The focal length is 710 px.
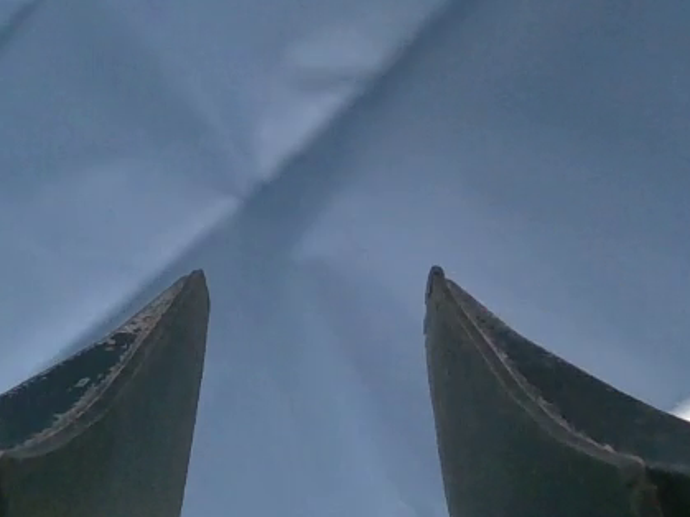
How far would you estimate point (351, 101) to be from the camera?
23.3 centimetres

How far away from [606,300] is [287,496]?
0.141 m

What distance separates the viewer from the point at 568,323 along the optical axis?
8.68 inches

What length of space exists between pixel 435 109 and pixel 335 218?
0.166 feet

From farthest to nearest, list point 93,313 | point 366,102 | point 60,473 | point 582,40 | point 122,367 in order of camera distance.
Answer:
1. point 93,313
2. point 366,102
3. point 582,40
4. point 122,367
5. point 60,473

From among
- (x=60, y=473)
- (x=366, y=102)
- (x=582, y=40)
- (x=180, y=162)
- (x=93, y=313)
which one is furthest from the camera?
(x=93, y=313)

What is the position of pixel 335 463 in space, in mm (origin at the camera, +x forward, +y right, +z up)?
(264, -4, -74)

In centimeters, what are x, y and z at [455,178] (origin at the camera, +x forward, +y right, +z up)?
(22.5, 3.5, 2.5)

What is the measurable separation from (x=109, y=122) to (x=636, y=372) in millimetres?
206

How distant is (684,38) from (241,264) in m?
0.161

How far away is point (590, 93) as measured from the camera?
205 millimetres

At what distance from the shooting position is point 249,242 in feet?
0.852

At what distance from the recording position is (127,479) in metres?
0.088

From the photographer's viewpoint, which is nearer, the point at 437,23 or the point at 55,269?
the point at 437,23

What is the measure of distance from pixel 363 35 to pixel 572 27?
0.065m

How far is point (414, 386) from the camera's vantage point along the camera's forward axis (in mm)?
244

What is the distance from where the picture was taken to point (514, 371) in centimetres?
9.5

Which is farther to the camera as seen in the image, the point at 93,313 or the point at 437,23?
the point at 93,313

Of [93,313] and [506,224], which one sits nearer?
[506,224]

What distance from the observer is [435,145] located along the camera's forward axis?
0.739 feet

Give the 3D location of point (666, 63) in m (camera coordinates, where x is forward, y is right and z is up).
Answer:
(0.195, 0.089, 0.054)

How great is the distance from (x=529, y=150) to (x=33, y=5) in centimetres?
20.2

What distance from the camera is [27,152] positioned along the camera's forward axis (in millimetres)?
289
